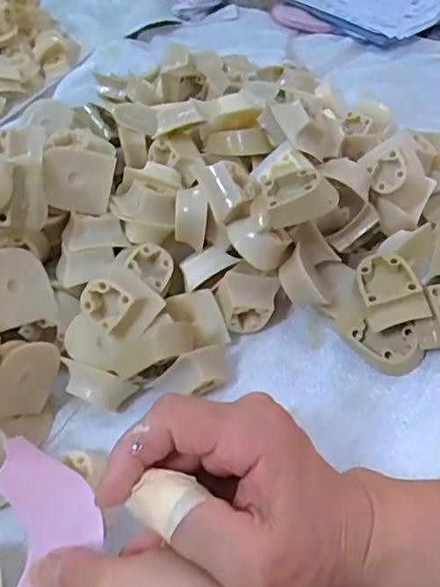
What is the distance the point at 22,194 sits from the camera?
0.328 meters

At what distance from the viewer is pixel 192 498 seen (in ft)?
0.695

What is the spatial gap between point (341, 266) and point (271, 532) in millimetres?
224

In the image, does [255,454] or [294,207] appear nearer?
[255,454]

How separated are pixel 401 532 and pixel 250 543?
0.250 feet

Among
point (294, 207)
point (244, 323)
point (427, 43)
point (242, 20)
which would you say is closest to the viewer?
point (294, 207)

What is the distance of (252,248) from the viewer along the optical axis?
0.343m

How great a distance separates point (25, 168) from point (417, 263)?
275 millimetres

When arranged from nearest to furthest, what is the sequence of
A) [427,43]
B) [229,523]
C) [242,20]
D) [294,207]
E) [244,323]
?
1. [229,523]
2. [294,207]
3. [244,323]
4. [427,43]
5. [242,20]

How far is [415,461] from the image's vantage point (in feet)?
1.006

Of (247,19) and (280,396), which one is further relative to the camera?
(247,19)

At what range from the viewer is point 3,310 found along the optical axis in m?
0.349

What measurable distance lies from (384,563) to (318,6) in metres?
0.685

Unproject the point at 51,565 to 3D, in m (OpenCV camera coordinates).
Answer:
(-0.074, 0.120, 0.258)

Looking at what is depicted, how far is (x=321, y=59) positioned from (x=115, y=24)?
12.94 inches

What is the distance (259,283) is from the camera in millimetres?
364

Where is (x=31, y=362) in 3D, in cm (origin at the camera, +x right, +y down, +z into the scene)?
(-11.3, 4.1, 34.1)

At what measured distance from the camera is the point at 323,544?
0.217m

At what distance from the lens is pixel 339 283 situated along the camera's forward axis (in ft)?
1.253

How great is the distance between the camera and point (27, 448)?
0.320 metres

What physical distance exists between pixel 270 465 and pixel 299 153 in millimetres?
231

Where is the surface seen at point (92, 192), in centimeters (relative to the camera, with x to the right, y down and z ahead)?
(-8.7, -7.0, 37.5)

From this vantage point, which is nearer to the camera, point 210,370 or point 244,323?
point 210,370
